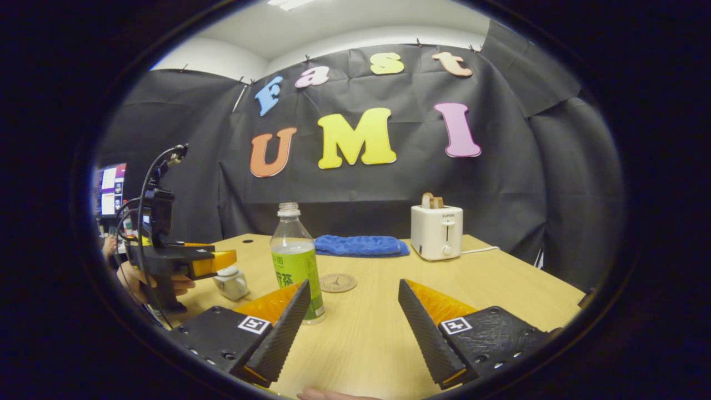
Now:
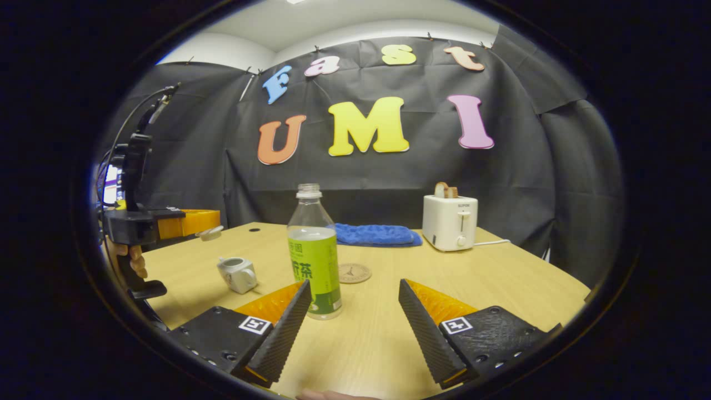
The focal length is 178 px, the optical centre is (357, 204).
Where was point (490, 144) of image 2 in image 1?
[477, 152]
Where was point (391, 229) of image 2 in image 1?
[380, 240]
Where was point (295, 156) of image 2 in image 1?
[286, 169]
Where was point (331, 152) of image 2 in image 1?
[320, 165]
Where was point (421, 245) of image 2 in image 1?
[408, 254]
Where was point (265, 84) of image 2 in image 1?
[257, 95]
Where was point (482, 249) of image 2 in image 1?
[470, 257]
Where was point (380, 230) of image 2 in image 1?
[369, 241]
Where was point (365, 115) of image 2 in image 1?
[353, 127]
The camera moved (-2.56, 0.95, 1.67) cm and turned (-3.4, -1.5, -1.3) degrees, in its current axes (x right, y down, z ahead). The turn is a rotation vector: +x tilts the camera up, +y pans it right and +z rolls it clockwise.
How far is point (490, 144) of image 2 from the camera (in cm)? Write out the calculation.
In image 1: (477, 152)
Lens distortion: too large to triangulate
Depth by eye: about 54.3 cm
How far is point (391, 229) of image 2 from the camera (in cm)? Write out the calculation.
In image 1: (380, 240)
Lens distortion: small
Corrected for the turn = (380, 240) rotated by (3.4, 1.5, 1.3) degrees = (384, 230)
Parallax in x = 384 - 391 = -7 px, too small to triangulate
Depth by eye: about 60.4 cm
